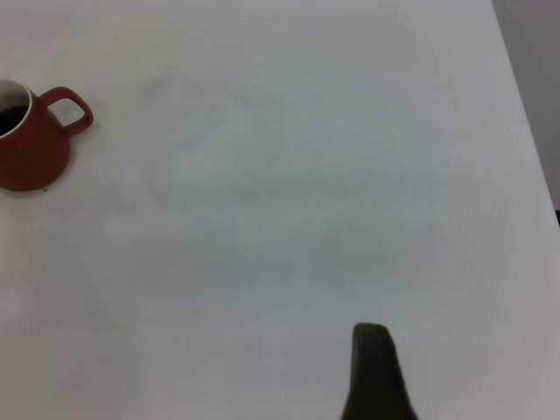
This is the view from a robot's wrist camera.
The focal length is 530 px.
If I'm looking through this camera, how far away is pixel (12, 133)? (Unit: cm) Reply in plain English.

Roughly 50.2 cm from the viewpoint.

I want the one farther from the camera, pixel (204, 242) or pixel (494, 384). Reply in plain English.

Pixel (204, 242) lies farther out.

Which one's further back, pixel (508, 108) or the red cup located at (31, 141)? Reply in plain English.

pixel (508, 108)

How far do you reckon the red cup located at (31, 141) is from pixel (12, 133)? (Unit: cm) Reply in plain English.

That's roughly 2.3 cm.

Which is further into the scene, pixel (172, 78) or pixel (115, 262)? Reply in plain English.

I'd go with pixel (172, 78).

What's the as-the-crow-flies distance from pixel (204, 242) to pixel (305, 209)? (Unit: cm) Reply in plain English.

Around 11.0 cm.

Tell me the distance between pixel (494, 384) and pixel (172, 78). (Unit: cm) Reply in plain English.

Around 47.7 cm.

